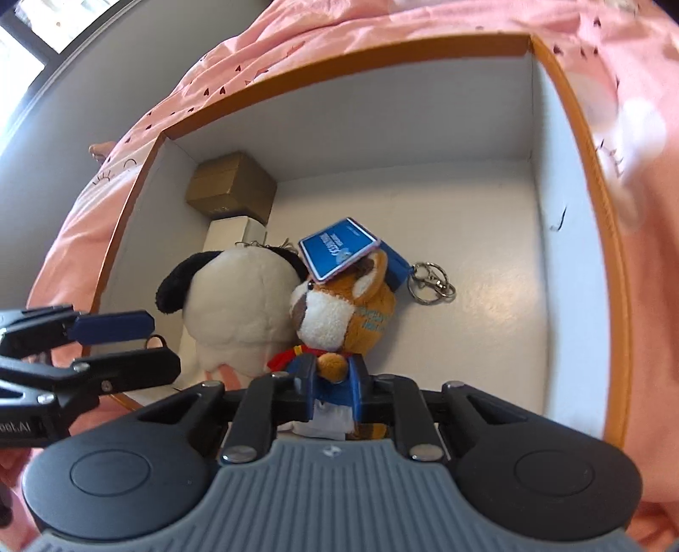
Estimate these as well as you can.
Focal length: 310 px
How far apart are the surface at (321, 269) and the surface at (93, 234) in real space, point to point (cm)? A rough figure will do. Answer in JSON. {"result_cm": 28}
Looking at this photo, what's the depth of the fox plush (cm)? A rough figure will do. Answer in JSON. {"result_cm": 16}
